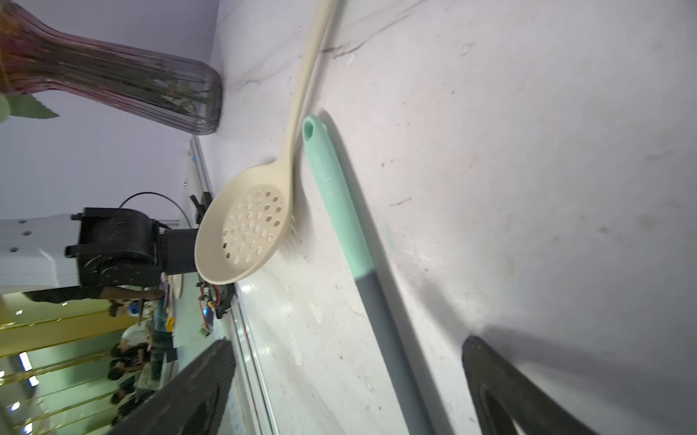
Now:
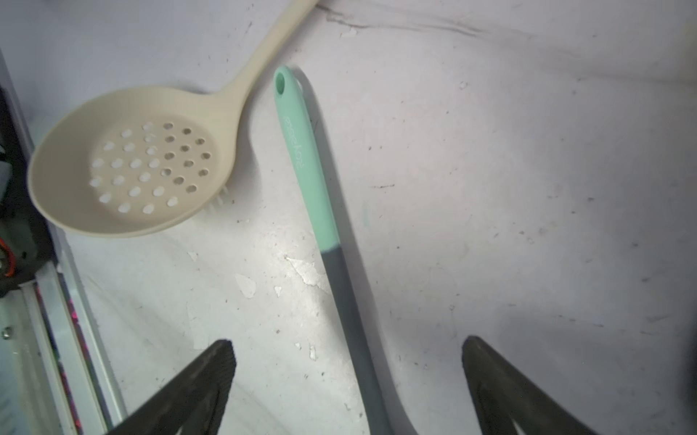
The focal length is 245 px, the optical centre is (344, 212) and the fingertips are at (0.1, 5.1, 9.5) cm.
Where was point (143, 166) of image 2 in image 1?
[246, 228]
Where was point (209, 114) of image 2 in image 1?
[277, 175]
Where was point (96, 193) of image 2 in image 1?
[225, 254]
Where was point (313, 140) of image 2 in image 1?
[337, 173]
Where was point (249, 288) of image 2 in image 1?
[319, 315]
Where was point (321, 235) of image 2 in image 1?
[352, 264]
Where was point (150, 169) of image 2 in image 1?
[249, 229]
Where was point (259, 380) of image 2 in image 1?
[335, 402]
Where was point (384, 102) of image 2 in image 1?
[388, 110]
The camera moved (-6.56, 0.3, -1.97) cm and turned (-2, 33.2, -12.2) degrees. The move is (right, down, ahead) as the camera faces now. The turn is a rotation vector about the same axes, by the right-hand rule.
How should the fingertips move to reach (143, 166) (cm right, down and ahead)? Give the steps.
Match in image 1: (246, 228)
Lens distortion: small
Corrected for the turn = (246, 228) rotated by (2, -33.2, 12.2) degrees = (-6, 170)
Shift in x = -6 - 143 = -149 px
Pixels from centre = -6 - 344 = -350 px
Depth = (focal length * move right - pixels from centre * move ahead) / shift = (245 * (-6.56) - (-350) * (-1.97)) / (-149) = (-1607.2 - 689.5) / (-149) = -2296.7 / (-149) = 15.4 cm
Right of the camera ~ -12.7 cm
Down from the camera ~ -2.7 cm
From the fingertips = (right, down, depth) - fingertips = (-12.7, -2.7, 15.4) - (0.1, 5.1, 9.5) = (-12.8, -7.8, 5.9) cm
Is that point where the fingertips would close? no
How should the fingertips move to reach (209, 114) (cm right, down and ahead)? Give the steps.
Match in image 1: (277, 175)
Lens distortion: small
Corrected for the turn = (277, 175) rotated by (2, -33.2, 12.2) degrees = (85, 109)
Shift in x = 85 - 209 = -124 px
Pixels from centre = 85 - 344 = -259 px
Depth = (focal length * move right - pixels from centre * move ahead) / shift = (245 * (-6.56) - (-259) * (-1.97)) / (-124) = (-1607.2 - 510.23) / (-124) = -2117.43 / (-124) = 17.1 cm
Right of the camera ~ -9.4 cm
Down from the camera ~ -6.4 cm
From the fingertips = (right, down, depth) - fingertips = (-9.4, -6.4, 17.1) - (0.1, 5.1, 9.5) = (-9.5, -11.5, 7.6) cm
Is that point where the fingertips would close? no
